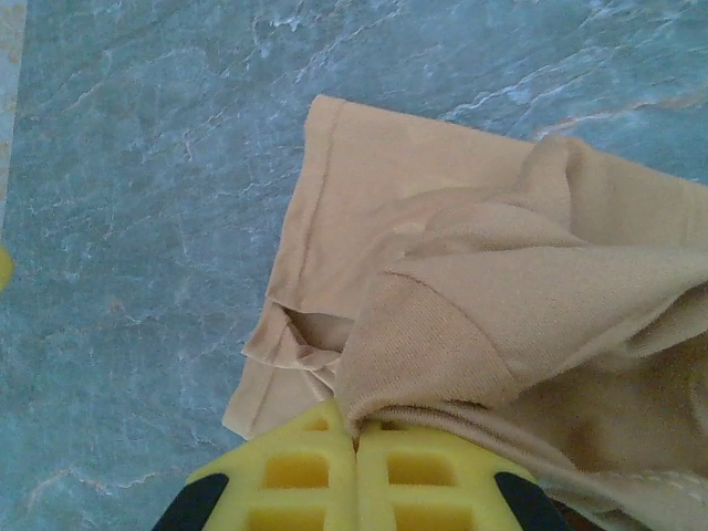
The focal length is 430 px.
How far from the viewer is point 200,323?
11.65 inches

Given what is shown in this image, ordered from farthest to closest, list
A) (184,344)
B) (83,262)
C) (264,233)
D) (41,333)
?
(41,333) > (83,262) > (184,344) > (264,233)

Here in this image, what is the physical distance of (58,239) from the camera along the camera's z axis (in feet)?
1.202

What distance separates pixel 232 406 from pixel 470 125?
218 mm

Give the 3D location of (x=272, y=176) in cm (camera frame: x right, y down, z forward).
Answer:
(-5.3, -5.3, 26.9)

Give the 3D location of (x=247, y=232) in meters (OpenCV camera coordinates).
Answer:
(-0.072, -0.019, 0.278)

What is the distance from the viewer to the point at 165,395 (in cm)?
31.1

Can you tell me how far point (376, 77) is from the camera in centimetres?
23.8

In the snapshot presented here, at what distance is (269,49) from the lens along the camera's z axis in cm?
27.0

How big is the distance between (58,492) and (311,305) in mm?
316

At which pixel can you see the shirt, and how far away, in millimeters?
(465, 277), 84 millimeters

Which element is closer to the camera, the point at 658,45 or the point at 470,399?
the point at 470,399

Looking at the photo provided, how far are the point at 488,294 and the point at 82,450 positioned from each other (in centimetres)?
40.2

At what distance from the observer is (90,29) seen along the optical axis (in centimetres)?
34.6

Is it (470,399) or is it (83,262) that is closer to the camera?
(470,399)

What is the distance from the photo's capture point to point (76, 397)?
0.357 metres

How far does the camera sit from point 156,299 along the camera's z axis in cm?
31.5
